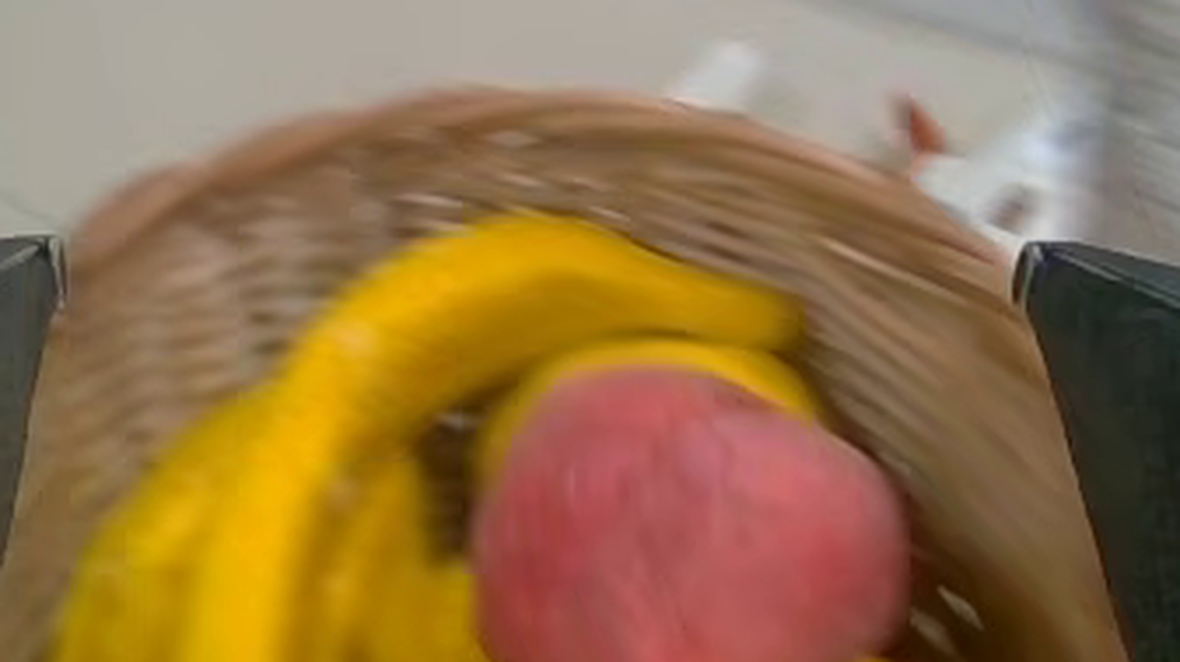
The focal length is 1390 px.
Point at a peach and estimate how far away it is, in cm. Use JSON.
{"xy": [684, 555], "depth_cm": 19.8}
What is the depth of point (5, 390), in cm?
9.3
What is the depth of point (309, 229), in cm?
28.6
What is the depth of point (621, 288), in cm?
27.5
